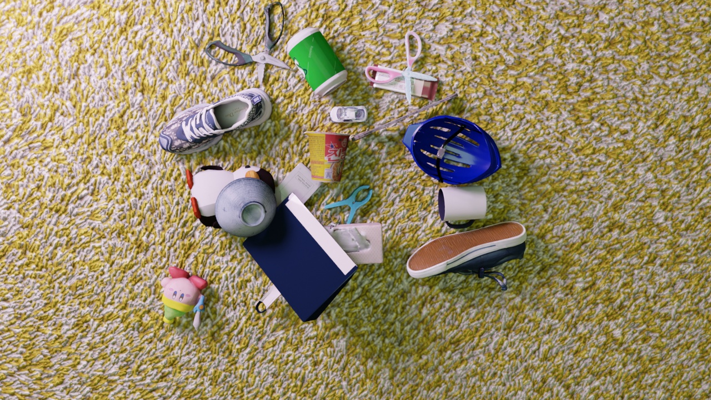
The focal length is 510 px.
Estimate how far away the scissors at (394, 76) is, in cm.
118.5
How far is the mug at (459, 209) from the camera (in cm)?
121.2
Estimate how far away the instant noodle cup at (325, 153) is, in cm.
116.8
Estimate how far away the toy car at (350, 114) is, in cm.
119.5
